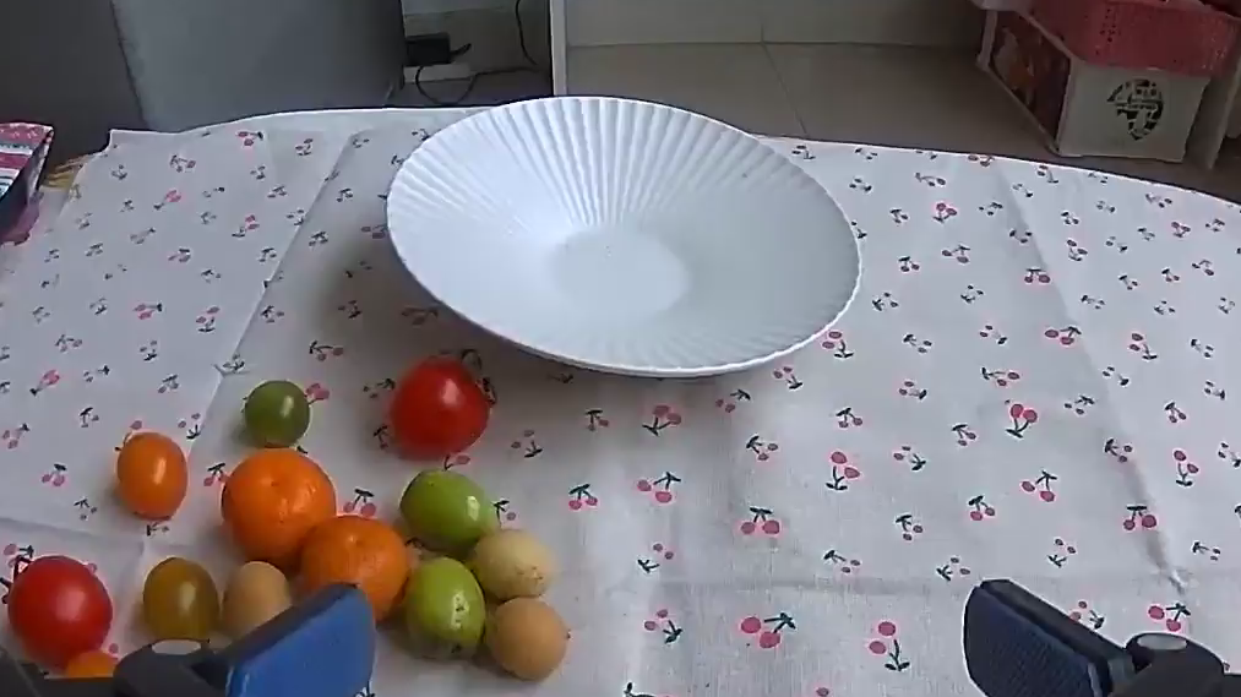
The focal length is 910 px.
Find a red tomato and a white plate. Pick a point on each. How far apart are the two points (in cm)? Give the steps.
Red tomato: pixel (441, 410), depth ~ 33.0 cm
White plate: pixel (604, 233), depth ~ 43.8 cm
Offset across the image ~ 9.8 cm
Depth offset = 43.8 - 33.0 = 10.8 cm
Total distance = sqrt(offset across the image**2 + depth offset**2) = sqrt(9.8**2 + 10.8**2) = 14.6 cm
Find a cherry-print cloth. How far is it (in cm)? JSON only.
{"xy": [1115, 393], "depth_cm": 37.1}
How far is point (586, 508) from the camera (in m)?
0.327
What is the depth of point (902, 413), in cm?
36.6
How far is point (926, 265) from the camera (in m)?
0.442
